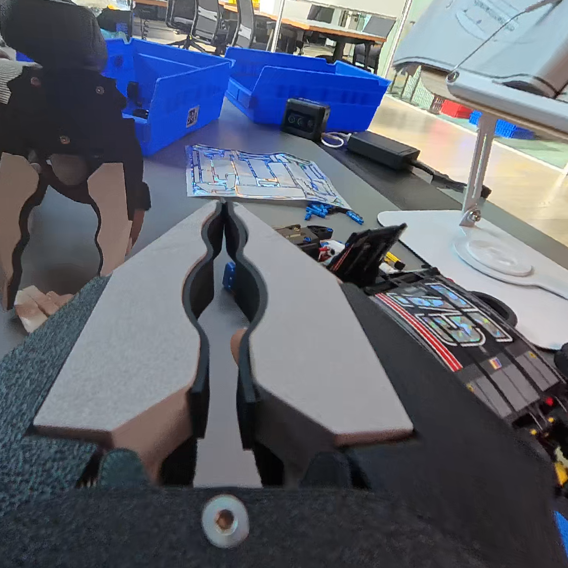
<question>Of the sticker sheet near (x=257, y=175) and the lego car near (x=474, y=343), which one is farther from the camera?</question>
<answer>The sticker sheet.</answer>
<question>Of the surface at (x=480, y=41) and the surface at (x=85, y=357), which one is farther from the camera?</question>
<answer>The surface at (x=480, y=41).</answer>
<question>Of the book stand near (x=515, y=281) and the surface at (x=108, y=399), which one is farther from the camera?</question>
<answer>The book stand near (x=515, y=281).</answer>
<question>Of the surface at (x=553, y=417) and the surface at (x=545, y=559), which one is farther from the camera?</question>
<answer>The surface at (x=553, y=417).</answer>
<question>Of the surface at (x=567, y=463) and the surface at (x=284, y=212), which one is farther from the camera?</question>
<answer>The surface at (x=284, y=212).</answer>
